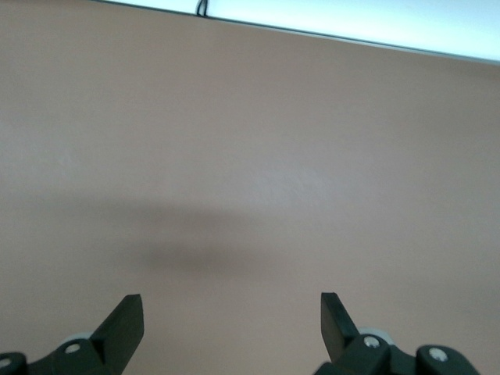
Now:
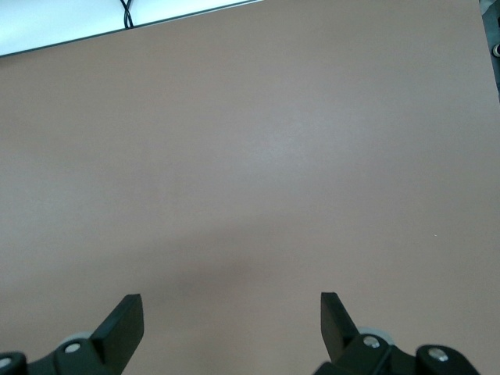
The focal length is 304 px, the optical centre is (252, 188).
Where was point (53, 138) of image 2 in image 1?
[42, 111]
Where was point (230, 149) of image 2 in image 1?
[266, 214]
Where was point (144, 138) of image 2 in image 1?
[160, 157]
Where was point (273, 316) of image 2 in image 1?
out of view
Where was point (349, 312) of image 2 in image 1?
on the gripper
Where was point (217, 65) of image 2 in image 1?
[291, 101]
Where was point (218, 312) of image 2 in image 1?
out of view
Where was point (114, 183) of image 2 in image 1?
[98, 199]
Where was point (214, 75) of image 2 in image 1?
[282, 112]
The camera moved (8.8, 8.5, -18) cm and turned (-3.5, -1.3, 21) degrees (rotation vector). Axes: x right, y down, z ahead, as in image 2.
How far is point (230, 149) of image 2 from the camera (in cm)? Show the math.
In image 1: (266, 214)
Lens distortion: small
Without the rotation = (266, 214) rotated by (3.5, 1.3, -21) degrees = (278, 188)
Shift in x = 278 - 230 = 48 px
Pixels from centre = 278 - 252 = 26 px
Depth = (focal length * move right - pixels from centre * move ahead) / shift = (304 * 8.8 - 26 * (-18)) / 48 = (2675.2 - (-468)) / 48 = 3143.2 / 48 = 65.5 cm
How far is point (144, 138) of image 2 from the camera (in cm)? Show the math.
In image 1: (160, 157)
Lens distortion: small
Without the rotation = (160, 157) rotated by (3.5, 1.3, -21) degrees = (159, 173)
Shift in y = 173 - 138 = 35 px
Pixels from centre = 173 - 188 = -15 px
Depth = (focal length * move down - pixels from centre * move ahead) / shift = (304 * 8.5 - (-15) * (-18)) / 35 = (2584 - 270) / 35 = 2314 / 35 = 66.1 cm
